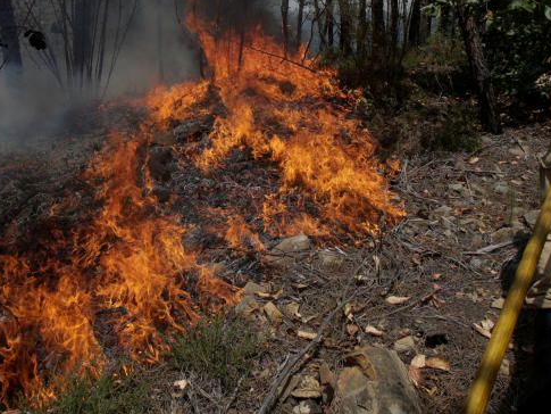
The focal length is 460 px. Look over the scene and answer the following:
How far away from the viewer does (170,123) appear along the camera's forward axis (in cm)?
611

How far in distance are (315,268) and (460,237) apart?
126 cm

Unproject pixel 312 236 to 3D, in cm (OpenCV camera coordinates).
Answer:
(31, 21, 386)

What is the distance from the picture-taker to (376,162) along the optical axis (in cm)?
498

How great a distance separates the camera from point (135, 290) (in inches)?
127

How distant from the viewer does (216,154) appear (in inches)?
208

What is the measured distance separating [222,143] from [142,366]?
3.09 meters

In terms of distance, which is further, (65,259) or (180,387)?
(65,259)

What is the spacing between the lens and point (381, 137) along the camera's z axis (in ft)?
17.5

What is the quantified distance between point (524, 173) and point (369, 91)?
2.49 meters

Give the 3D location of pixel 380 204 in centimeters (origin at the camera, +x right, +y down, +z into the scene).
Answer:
(93, -5, 413)

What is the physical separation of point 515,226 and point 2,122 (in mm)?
9397

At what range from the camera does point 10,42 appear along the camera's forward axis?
11.9m

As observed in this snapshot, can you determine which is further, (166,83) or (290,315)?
(166,83)

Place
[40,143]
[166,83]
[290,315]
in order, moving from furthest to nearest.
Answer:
[166,83] → [40,143] → [290,315]

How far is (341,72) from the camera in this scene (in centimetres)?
725

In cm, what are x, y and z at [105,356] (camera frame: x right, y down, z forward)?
(-99, 85, 289)

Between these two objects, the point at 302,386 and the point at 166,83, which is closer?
the point at 302,386

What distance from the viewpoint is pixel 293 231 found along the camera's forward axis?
12.9ft

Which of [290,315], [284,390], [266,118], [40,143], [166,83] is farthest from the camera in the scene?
[166,83]

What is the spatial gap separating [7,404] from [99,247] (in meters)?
1.35

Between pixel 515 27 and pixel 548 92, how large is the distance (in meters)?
1.07

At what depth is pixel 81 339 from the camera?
2934mm
